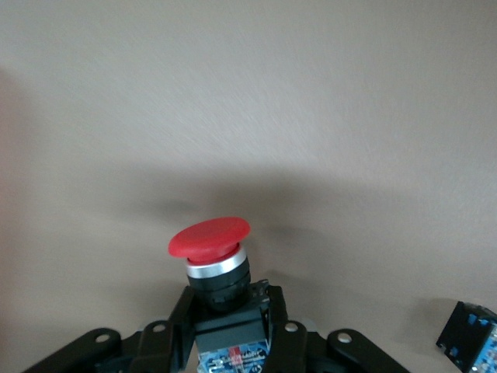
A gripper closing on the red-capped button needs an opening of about 3.7 cm.
